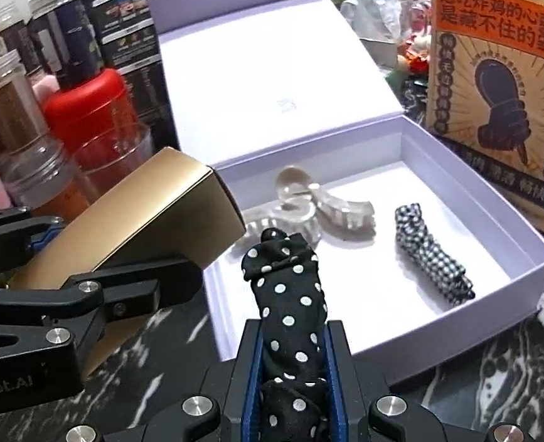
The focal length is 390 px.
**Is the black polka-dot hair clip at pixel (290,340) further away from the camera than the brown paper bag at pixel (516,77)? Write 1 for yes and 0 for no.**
0

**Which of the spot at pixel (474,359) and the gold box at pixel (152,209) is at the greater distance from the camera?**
The spot at pixel (474,359) is further.

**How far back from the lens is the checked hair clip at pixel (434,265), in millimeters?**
Roughly 248 mm.

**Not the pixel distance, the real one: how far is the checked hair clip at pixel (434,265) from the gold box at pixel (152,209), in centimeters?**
Close to 19.4 cm.

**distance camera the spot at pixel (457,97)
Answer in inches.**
Roughly 11.7 in.

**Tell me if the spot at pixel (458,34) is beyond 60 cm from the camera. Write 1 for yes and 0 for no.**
0

